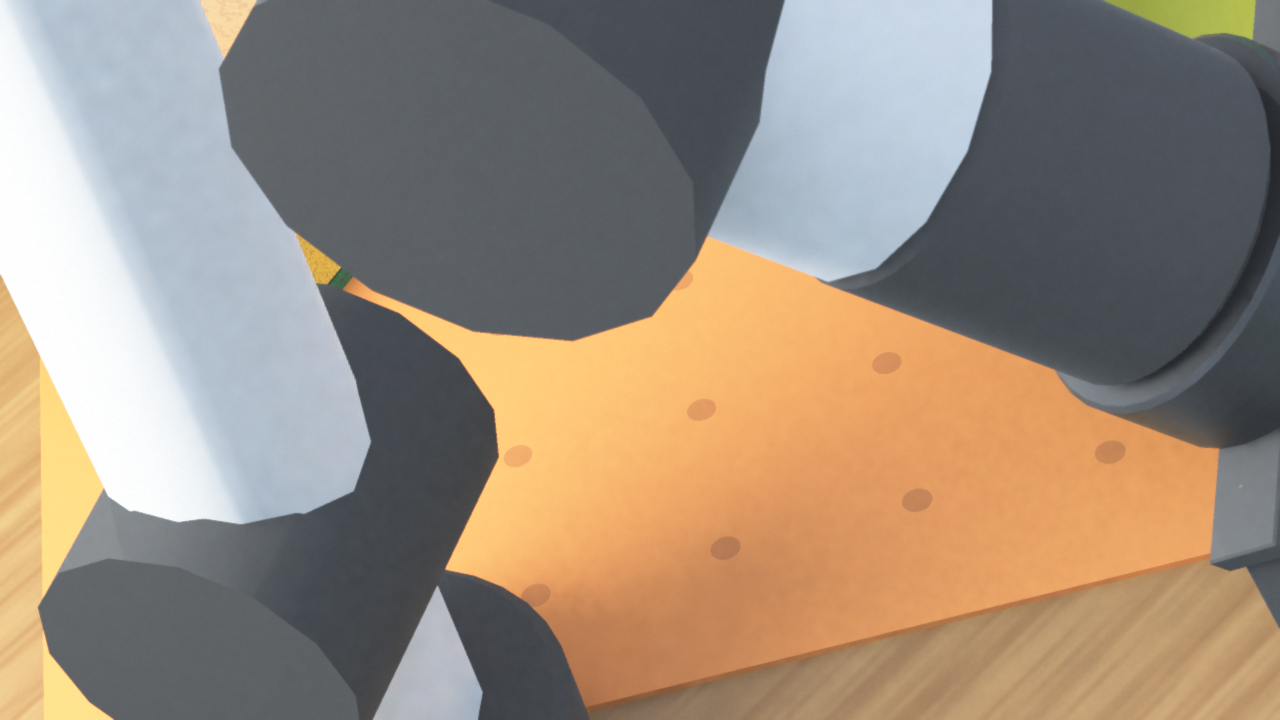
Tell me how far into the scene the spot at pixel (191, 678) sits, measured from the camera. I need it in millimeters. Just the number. 1007
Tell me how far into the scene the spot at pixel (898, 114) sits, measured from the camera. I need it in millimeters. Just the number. 712
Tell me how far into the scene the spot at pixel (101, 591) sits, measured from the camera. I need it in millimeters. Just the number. 992
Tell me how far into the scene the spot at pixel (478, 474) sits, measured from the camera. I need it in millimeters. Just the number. 1042
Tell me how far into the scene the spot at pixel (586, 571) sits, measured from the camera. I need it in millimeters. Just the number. 1151
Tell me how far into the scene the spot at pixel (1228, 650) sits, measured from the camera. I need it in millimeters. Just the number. 1080
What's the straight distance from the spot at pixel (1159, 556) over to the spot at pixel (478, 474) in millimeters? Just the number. 190
